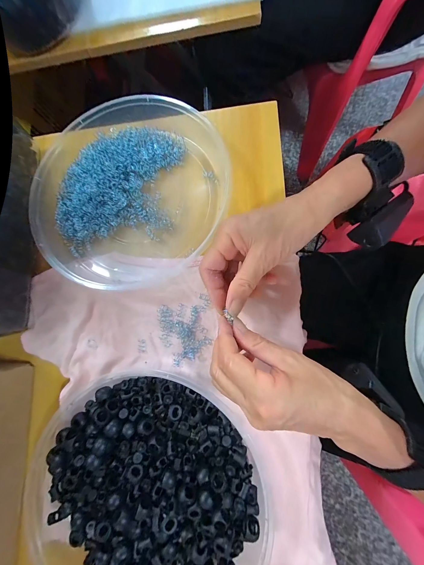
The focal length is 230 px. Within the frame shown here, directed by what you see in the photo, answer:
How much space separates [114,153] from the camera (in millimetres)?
290

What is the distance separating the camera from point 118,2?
0.396 m

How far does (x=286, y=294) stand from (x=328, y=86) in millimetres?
552

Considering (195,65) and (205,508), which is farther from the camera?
(195,65)

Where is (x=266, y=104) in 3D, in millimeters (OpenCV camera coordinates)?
(68, -225, 294)

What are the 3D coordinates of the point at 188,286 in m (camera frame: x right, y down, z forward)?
(-0.028, 0.004, 0.274)

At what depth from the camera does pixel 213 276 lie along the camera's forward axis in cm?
21.4

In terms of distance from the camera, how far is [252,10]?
0.366 m

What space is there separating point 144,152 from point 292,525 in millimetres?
438

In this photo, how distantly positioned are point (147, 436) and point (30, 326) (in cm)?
19.9

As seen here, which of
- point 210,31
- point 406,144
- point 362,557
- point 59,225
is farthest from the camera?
point 362,557

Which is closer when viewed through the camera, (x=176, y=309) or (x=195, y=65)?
(x=176, y=309)

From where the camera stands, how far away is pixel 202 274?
0.707 ft

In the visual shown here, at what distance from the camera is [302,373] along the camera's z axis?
0.181 m

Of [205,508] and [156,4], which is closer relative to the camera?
[205,508]

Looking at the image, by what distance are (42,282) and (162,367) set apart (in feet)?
0.627

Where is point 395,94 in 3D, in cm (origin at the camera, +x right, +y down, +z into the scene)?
(64.2, -66.0, 81.6)

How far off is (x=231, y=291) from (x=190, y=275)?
0.268 feet

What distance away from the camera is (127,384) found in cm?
25.6

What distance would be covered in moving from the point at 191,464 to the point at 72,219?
30.3 cm

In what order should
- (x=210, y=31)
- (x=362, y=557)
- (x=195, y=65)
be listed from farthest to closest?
(x=362, y=557)
(x=195, y=65)
(x=210, y=31)

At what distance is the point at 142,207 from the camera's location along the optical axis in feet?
0.939

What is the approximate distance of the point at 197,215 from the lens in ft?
0.917
